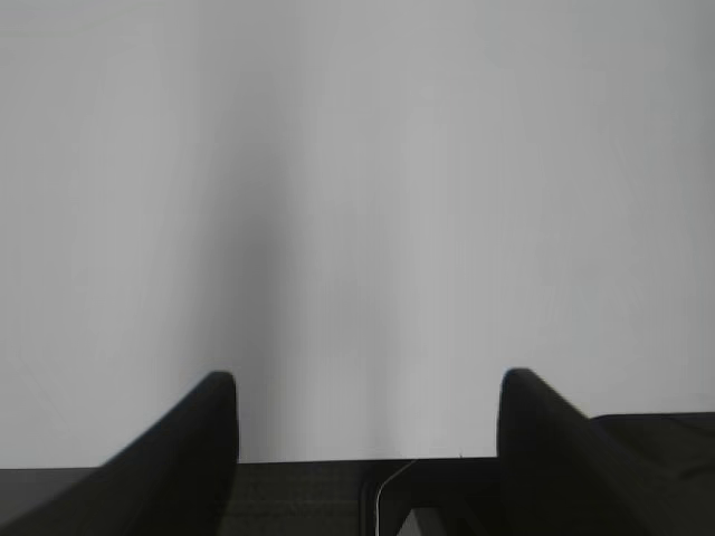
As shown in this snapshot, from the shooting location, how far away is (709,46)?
0.401 m

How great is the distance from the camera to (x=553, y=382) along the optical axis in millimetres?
361

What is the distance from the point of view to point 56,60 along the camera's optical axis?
1.289 feet

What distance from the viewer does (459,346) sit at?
1.196ft

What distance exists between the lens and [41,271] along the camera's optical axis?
1.211 ft

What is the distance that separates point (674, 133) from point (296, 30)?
278mm

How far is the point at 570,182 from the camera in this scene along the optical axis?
1.259ft

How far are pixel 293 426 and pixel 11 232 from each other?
0.229m

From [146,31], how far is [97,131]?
8.0cm

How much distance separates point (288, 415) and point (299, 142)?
0.186m

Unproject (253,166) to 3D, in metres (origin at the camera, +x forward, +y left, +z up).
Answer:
(0.383, 0.073, 0.058)

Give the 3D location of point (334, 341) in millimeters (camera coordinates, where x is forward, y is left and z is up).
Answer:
(364, 15, -61)

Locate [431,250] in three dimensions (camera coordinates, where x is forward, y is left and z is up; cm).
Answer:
(37.5, -5.1, -0.1)

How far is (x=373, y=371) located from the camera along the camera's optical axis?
361mm

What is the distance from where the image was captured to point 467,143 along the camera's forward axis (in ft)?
1.273

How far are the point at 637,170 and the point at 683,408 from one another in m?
0.161

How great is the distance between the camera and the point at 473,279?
1.221 feet

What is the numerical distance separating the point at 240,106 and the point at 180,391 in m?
0.198
